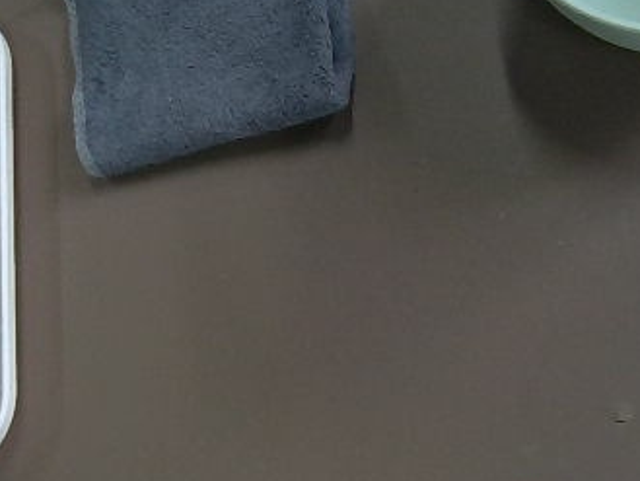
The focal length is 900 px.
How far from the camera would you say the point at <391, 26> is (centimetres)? Around 37.8 centimetres.
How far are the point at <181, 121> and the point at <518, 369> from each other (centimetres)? Around 17.3 centimetres.
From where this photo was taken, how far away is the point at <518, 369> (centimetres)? Around 32.5 centimetres.
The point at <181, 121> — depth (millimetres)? Around 384 millimetres.
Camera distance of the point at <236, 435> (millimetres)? Around 356 millimetres.
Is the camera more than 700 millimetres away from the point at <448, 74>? No.
